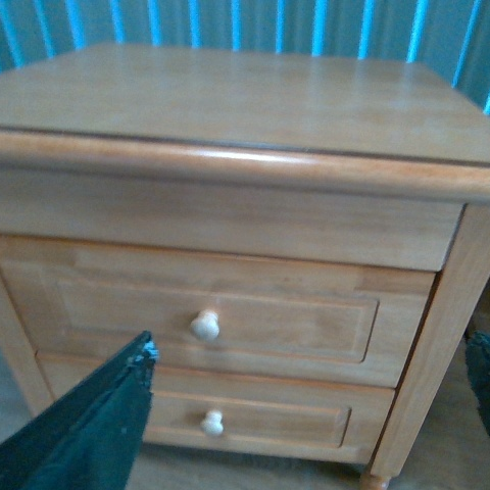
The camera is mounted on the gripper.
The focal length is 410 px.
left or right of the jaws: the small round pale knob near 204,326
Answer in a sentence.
Aligning the TCP with the small round pale knob near 204,326 requires a shift to the left.
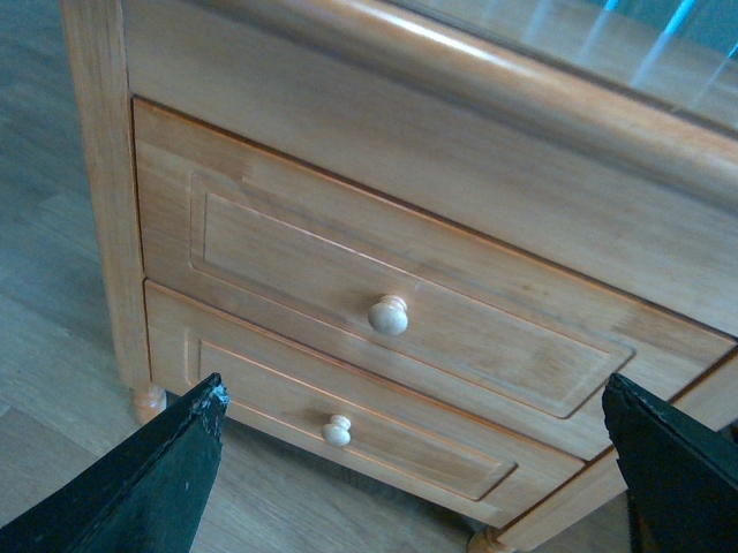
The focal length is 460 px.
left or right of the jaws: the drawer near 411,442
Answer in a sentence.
Aligning the TCP with the drawer near 411,442 requires a shift to the right.
